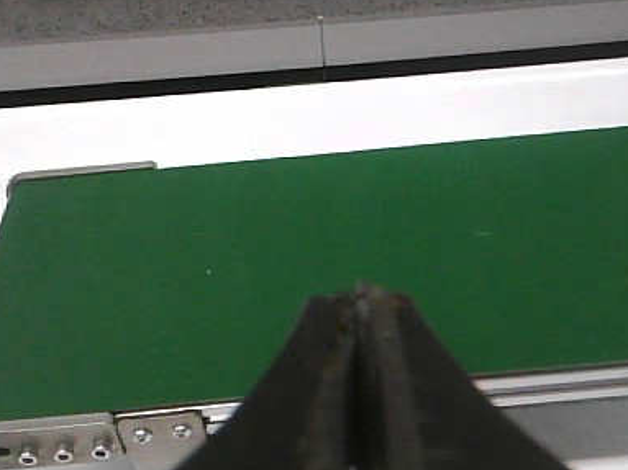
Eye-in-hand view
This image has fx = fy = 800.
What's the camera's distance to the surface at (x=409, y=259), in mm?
377
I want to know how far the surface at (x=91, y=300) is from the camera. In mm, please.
376
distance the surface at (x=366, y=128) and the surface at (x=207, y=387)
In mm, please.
270
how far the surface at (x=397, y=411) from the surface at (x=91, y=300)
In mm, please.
311
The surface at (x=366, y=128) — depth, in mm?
556
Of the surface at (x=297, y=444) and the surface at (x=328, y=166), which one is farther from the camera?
surface at (x=328, y=166)
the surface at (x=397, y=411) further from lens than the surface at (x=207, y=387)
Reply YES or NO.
NO.
